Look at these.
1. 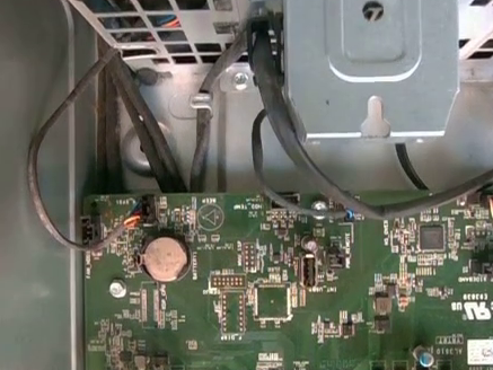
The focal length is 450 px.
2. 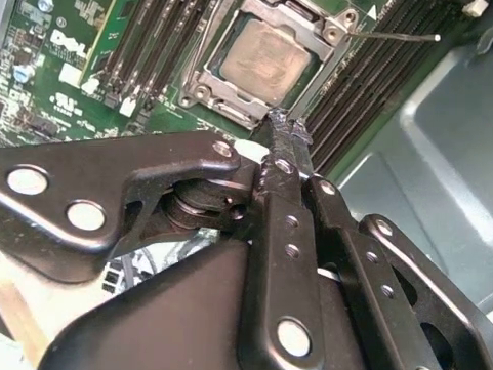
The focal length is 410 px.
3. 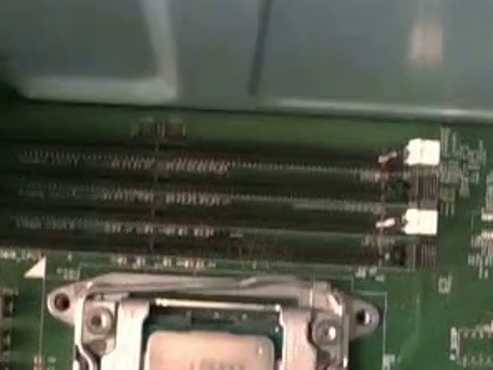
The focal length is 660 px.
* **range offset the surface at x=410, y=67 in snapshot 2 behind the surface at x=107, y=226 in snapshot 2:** 17.1 cm
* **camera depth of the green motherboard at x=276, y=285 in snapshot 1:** 20.4 cm
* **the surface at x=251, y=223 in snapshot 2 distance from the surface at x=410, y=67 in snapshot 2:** 19.3 cm
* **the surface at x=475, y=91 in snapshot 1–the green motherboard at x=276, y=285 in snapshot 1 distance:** 13.8 cm
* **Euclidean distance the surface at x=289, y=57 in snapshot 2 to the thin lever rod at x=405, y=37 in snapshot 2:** 6.8 cm
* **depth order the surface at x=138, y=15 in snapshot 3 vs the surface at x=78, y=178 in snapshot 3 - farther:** the surface at x=78, y=178 in snapshot 3
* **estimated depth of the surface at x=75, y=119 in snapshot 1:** 21.0 cm
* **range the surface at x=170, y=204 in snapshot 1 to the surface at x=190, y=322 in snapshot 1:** 5.5 cm
